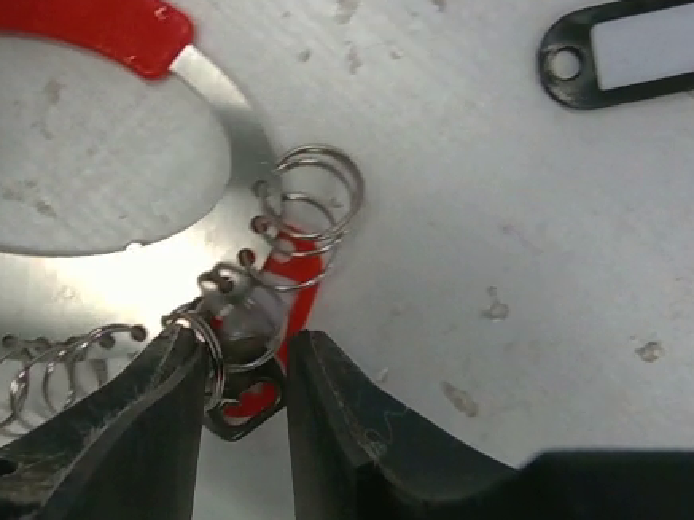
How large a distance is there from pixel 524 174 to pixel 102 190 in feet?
0.323

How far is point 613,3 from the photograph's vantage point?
15.6 cm

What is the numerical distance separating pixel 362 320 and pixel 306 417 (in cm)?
6.6

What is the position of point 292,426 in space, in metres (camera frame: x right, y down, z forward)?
(-0.011, 0.032, 0.133)

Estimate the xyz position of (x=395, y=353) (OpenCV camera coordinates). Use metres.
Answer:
(0.011, 0.022, 0.169)

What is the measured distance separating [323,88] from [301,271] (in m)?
0.042

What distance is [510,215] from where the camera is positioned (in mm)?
165

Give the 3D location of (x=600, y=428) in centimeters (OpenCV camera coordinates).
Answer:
(6.0, 4.0, 17.4)

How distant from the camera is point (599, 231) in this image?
0.545 ft

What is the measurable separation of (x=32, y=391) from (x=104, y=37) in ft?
0.292

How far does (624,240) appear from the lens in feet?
0.547

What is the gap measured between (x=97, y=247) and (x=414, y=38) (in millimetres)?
89

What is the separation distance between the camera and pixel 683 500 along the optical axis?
3.5 cm

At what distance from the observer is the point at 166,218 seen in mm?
162

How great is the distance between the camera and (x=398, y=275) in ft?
0.545

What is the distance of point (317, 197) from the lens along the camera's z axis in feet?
0.531

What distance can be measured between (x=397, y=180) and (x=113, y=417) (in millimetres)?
95

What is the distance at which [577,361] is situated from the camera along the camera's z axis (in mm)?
171
